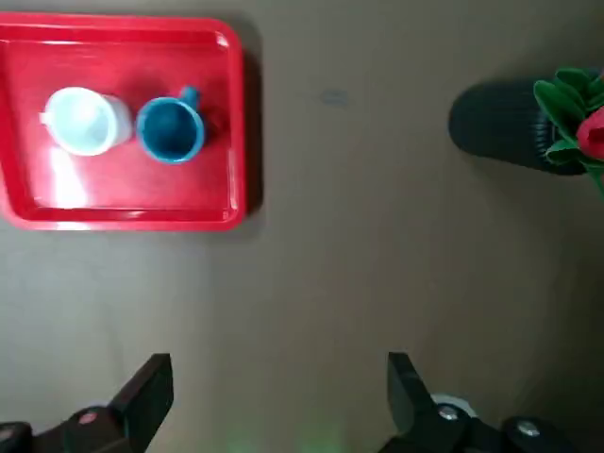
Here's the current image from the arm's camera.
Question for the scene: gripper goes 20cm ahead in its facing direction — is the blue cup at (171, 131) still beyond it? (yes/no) yes
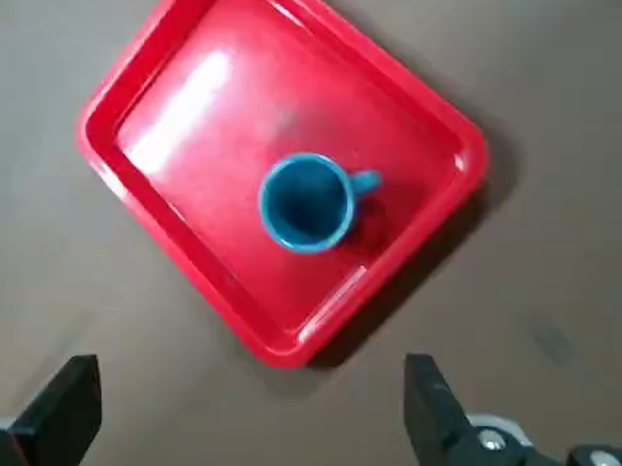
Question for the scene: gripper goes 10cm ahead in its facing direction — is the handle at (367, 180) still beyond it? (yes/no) yes
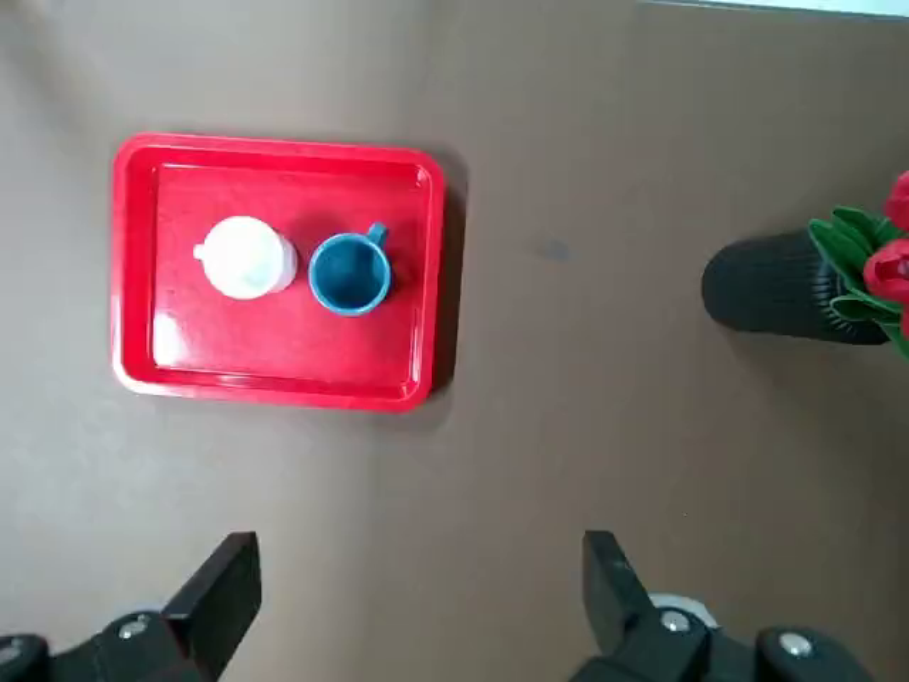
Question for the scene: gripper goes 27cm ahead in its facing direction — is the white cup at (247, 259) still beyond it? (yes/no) yes
